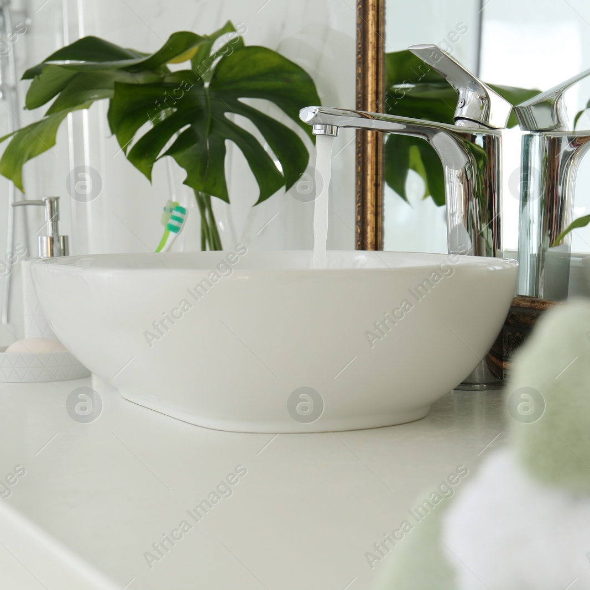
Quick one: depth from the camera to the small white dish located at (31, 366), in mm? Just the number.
1137

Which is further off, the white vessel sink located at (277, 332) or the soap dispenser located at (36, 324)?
soap dispenser

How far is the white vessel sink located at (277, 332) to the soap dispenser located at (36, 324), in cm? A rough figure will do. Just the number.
47

